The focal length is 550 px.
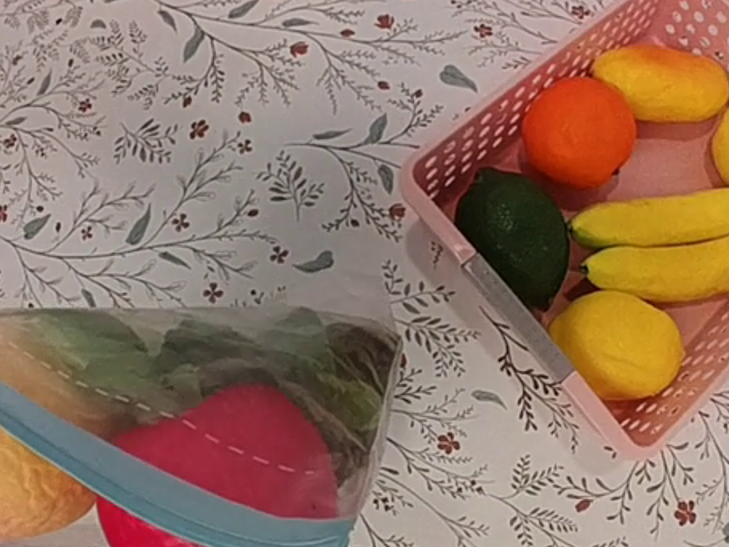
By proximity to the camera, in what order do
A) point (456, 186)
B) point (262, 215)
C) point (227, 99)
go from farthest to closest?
point (227, 99) > point (262, 215) > point (456, 186)

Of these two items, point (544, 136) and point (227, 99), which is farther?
point (227, 99)

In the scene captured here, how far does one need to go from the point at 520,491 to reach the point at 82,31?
56.0 cm

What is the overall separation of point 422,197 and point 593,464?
8.16 inches

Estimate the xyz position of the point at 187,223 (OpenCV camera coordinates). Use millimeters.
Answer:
(-132, -38, 394)

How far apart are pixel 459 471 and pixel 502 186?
18.0 cm

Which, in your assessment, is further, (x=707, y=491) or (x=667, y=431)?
(x=707, y=491)

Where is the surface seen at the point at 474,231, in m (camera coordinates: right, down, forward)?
(0.064, -0.025, 0.313)

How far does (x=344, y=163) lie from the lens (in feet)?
1.28

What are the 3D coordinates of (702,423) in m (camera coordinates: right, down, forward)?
(0.237, 0.101, 0.320)

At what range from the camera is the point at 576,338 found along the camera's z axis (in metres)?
0.29

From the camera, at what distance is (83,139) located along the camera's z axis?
42.5 cm

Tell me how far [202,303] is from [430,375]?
16.8 cm

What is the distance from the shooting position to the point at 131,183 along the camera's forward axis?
408mm

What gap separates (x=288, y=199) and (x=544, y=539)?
0.968ft

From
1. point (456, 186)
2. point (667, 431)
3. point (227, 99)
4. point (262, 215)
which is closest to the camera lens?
point (667, 431)

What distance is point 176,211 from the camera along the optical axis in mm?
397

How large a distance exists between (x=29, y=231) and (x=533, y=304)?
40.6 centimetres

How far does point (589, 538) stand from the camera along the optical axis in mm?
312

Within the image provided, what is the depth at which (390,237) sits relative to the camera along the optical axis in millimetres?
374

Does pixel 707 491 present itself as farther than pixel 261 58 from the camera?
No

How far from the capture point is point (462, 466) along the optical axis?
1.094 ft

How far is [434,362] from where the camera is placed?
0.35m
